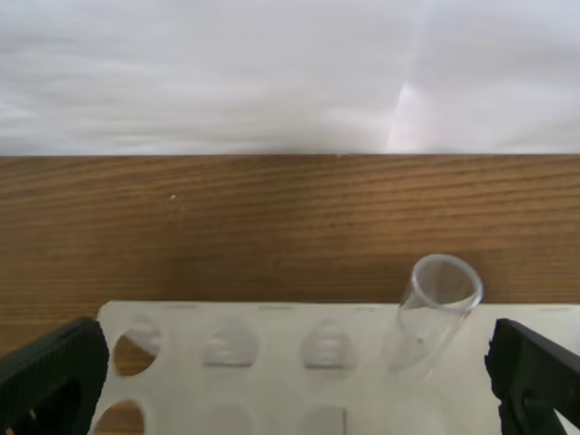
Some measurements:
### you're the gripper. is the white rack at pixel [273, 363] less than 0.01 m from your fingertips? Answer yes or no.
No

